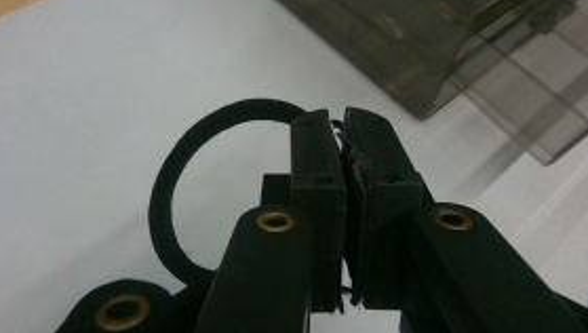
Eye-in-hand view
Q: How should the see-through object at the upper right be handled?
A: Gently, without squeezing hard.
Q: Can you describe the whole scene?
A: A dark two-fingered gripper reaches in from the bottom of the view, with its jaws nearly closed and a black curved loop beside them. Behind it is a pale surface, with a see-through, smoky-coloured object at the upper right.
Q: Based on this photo, what's the distance between the white matte tabletop at x=5, y=157 and the surface at x=157, y=116? Tell me briefly.
A: Around 76 mm.
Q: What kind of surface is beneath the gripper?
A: It is a plain, smooth white surface.
Q: If I'm looking through this camera, how far away is the white matte tabletop at x=5, y=157? Tell me briefly.
A: 227 mm or so.
Q: Depth to the surface at x=28, y=22, please. Tell me briefly.
A: I'd say 273 mm.
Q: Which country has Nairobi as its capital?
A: Nairobi is the capital of Kenya.
